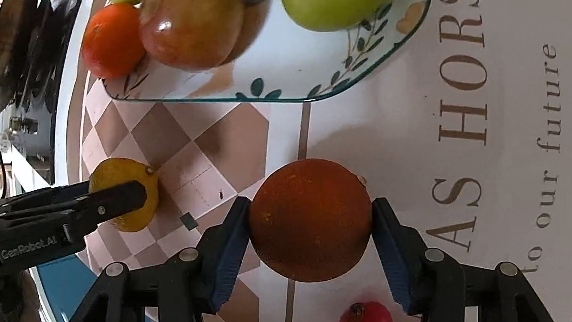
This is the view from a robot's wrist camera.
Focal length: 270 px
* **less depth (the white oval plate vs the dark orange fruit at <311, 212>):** dark orange fruit
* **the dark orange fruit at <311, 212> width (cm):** 4.5
